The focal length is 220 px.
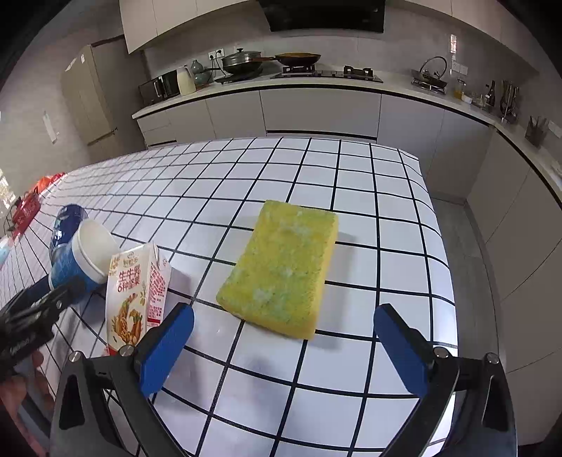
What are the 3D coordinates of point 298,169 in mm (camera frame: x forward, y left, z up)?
(250, -18, 88)

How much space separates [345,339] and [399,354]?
0.186 ft

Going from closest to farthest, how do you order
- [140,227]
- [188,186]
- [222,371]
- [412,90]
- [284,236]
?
[222,371] < [284,236] < [140,227] < [188,186] < [412,90]

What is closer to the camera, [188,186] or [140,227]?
[140,227]

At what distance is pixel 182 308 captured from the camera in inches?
3.70

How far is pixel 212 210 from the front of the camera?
8.62 inches

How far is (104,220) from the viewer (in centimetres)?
24.5

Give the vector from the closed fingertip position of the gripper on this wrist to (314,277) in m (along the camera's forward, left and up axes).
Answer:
(0.004, -0.018, 0.015)

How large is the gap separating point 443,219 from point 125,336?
172.4 cm

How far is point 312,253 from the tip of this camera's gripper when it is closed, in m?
0.037

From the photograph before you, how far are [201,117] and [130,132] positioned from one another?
0.874 m

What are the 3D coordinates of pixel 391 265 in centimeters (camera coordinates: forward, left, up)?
(15.6, -8.6, -1.8)

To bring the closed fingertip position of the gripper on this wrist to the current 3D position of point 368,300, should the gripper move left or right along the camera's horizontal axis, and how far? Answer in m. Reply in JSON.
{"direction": "right", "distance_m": 0.059}

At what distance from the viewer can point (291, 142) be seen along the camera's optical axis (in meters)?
0.299

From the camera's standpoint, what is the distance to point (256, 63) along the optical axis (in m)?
1.184

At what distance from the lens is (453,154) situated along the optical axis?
103.2 centimetres

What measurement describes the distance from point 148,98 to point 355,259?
7.325ft

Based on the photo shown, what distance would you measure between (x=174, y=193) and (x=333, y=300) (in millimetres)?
234

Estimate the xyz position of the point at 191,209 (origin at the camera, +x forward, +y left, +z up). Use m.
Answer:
(0.226, 0.104, 0.038)

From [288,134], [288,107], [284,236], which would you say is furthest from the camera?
[288,134]

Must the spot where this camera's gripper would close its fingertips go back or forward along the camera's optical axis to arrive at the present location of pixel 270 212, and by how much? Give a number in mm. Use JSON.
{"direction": "forward", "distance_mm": 44}

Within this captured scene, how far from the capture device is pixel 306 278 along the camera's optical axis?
13.4 cm

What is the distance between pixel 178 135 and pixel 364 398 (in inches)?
77.43

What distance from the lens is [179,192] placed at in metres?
0.252

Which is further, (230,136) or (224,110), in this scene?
(230,136)

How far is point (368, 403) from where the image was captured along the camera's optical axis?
0.316 feet

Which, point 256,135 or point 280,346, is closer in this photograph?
point 280,346
